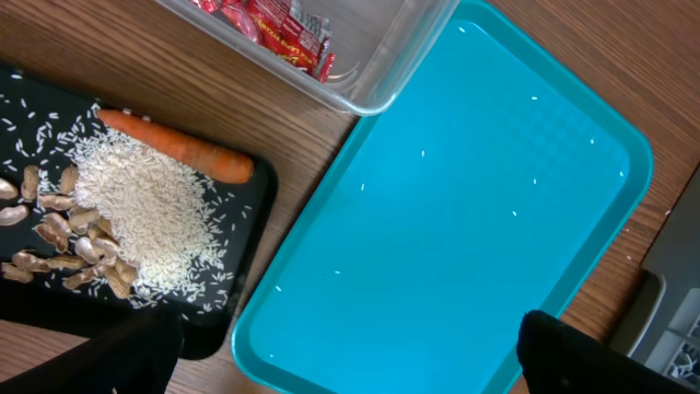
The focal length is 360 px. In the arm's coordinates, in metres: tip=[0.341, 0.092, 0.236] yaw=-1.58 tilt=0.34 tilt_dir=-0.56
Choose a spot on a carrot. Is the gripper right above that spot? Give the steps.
Carrot: pixel (222, 163)
Where the gripper would land: (301, 192)
Error right in the picture ≈ -0.064 m
Error up in the picture ≈ 0.028 m
Picture right, in the arm's axes = (cos(yaw), sin(yaw)) = (cos(-1.58), sin(-1.58)) = (-0.009, -1.000)
Picture up, in the arm's axes = (-sin(yaw), cos(yaw)) = (1.000, -0.009)
Move = error right × picture right + error up × picture up = -0.064 × (-0.009, -1.000) + 0.028 × (1.000, -0.009) = (0.029, 0.064) m
Target = tip + move = (0.341, 0.092) + (0.029, 0.064) = (0.370, 0.156) m
Length of the move = √(0.029² + 0.064²) = 0.070 m
Lined up (within 0.02 m)? 0.070 ≥ 0.02, so no
